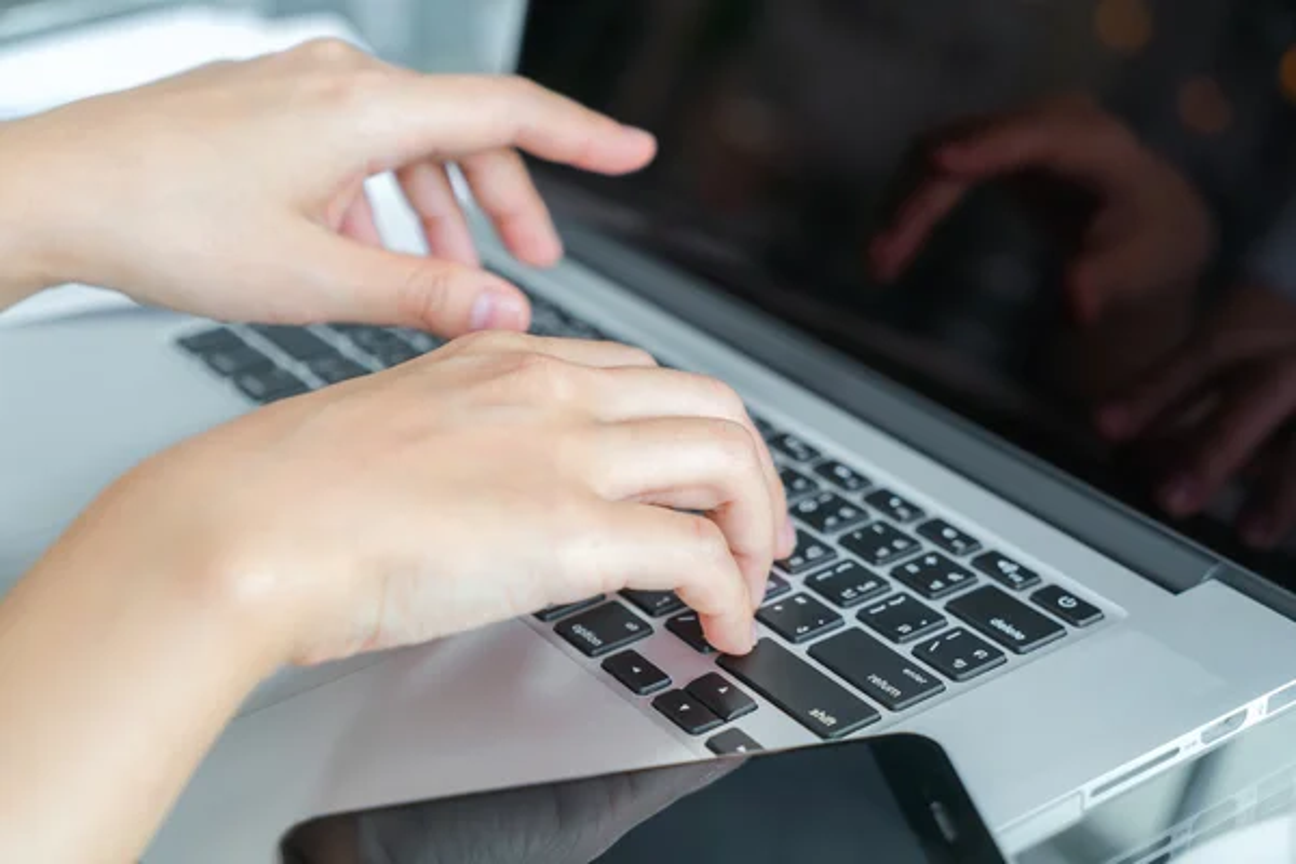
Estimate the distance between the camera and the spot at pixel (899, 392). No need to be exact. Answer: Relative to the camera, the spot at pixel (899, 392) sits at a depth of 639 mm.
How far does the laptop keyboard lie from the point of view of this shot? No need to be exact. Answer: The laptop keyboard has a depth from the camera of 557 mm.
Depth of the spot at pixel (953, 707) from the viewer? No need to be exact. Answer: The spot at pixel (953, 707) has a depth from the camera of 526 mm.
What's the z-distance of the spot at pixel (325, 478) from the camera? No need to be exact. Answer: The scene depth at the spot at pixel (325, 478) is 475 mm.
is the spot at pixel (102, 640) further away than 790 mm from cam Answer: No
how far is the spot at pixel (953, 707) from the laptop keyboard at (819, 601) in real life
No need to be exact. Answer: A string stretched from the laptop keyboard at (819, 601) to the spot at pixel (953, 707) would measure 48 mm.
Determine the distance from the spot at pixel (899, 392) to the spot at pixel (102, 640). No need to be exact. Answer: A string stretched from the spot at pixel (899, 392) to the spot at pixel (102, 640) would measure 265 mm.
